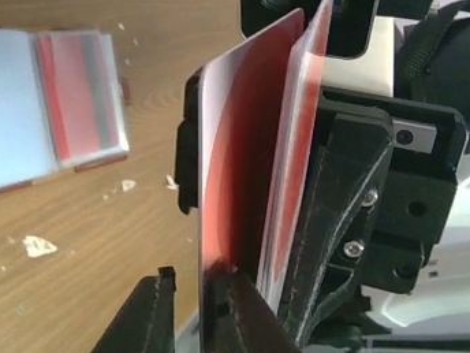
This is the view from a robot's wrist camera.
The distance from the fingertips to the card holder seen at (33, 108) is 274 mm.
